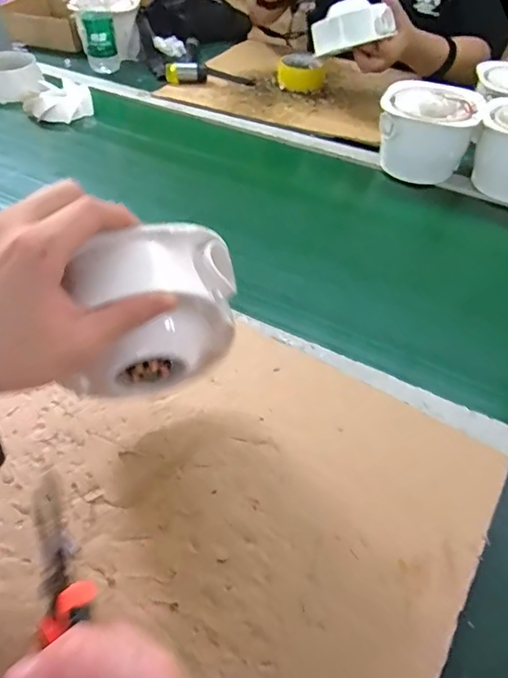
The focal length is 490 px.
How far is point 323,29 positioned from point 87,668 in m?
0.92

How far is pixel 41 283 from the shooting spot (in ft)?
0.84

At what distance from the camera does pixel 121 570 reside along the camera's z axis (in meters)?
0.34

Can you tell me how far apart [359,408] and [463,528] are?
0.12 metres

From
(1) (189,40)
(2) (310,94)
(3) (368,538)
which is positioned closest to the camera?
(3) (368,538)

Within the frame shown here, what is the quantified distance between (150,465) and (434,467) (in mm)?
228

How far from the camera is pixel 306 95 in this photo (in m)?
0.96

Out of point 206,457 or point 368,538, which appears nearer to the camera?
point 368,538

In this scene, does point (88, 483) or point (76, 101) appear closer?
point (88, 483)

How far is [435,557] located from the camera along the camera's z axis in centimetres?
34.2

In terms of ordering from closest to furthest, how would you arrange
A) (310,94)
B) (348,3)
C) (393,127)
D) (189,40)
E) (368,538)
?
1. (368,538)
2. (393,127)
3. (348,3)
4. (310,94)
5. (189,40)

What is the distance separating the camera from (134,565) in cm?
34.2

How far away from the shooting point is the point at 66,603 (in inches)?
8.10

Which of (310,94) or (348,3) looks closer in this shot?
(348,3)

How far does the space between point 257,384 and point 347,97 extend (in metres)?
0.80

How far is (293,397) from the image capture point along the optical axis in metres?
0.44

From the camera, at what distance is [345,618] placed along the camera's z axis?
31.9cm

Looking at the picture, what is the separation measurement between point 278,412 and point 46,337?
0.22 meters

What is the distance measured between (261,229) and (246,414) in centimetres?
32.5

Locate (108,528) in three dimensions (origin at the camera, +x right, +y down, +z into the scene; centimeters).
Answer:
(-10.6, 13.9, 35.9)

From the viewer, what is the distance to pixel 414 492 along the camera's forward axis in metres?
0.38

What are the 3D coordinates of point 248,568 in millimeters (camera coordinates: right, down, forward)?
(-4, 158, 337)

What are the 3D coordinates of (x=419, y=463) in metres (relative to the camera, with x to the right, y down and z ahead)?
(0.133, 0.100, 0.396)
